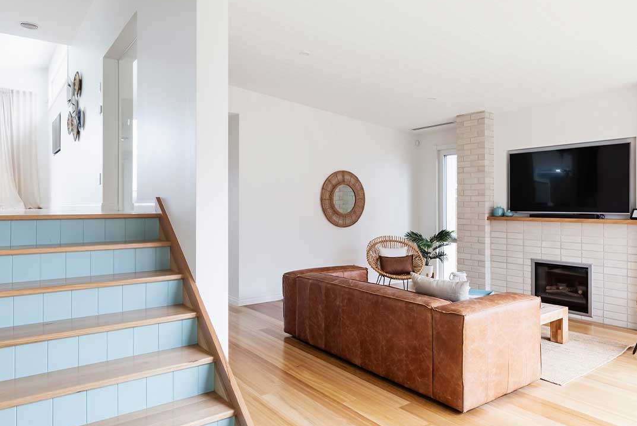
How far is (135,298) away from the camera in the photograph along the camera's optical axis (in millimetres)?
2326

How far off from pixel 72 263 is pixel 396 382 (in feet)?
7.19

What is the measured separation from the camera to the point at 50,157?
7.43 meters

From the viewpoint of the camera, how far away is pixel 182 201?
251 cm

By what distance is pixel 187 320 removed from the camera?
226 centimetres

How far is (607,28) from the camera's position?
3273 millimetres

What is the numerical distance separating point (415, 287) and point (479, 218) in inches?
117

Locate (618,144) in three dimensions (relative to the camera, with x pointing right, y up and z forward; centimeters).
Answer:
(322, 73, 462)

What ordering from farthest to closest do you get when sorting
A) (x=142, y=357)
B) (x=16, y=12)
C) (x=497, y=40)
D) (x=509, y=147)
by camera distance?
(x=509, y=147) > (x=16, y=12) > (x=497, y=40) > (x=142, y=357)

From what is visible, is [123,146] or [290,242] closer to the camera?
[123,146]

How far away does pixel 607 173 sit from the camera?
4.71 metres

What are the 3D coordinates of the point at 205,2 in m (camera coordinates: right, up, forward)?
(-0.62, 1.15, 2.38)

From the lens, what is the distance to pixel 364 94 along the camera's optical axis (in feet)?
17.2

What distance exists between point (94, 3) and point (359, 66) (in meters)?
2.84

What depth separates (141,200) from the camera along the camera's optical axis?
10.9ft

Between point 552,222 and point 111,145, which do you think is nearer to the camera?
point 111,145

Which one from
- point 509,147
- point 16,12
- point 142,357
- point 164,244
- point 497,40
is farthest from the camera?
point 509,147

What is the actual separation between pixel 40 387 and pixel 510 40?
3.89 meters

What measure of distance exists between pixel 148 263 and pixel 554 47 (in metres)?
3.63

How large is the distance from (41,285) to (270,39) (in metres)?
2.71

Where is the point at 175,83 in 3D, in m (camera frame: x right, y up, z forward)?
(-0.87, 0.79, 2.64)

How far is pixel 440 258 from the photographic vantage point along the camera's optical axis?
255 inches
